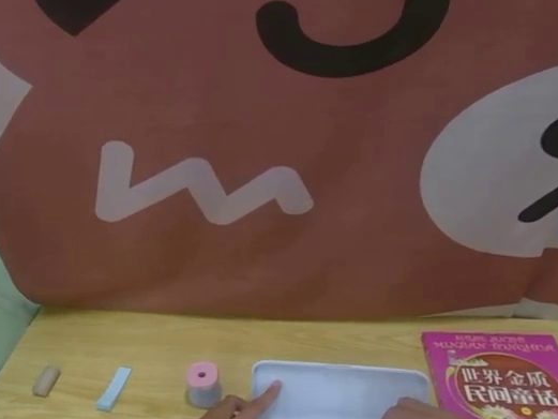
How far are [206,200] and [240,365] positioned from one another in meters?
0.262

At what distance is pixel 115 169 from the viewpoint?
2.077 ft

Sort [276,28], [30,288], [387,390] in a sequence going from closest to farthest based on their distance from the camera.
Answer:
[276,28] < [387,390] < [30,288]

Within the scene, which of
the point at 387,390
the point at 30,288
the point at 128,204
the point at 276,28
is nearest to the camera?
the point at 276,28

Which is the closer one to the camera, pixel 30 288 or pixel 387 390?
pixel 387 390

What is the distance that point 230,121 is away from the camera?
0.595m

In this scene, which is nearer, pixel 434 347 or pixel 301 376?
pixel 301 376

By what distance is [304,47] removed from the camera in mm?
548

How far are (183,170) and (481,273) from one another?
433 millimetres

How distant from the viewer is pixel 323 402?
59.7cm

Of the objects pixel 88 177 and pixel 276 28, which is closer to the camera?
pixel 276 28

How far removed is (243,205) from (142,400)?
0.322 m

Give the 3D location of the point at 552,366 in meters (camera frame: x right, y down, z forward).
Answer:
(0.348, 0.225, 0.690)

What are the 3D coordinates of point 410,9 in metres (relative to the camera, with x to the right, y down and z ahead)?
(0.123, -0.213, 0.525)

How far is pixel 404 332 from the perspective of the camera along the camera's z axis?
0.759 meters

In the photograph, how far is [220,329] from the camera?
76.7cm

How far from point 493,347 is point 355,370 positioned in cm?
23.6

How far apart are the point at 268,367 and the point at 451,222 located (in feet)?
1.002

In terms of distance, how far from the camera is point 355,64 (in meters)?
0.560

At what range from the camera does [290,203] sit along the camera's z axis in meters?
0.660

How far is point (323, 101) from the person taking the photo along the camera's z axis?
58.9 centimetres

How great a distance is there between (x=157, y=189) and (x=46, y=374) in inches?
13.54

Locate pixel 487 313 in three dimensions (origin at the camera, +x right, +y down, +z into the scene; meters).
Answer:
(0.309, 0.175, 0.799)
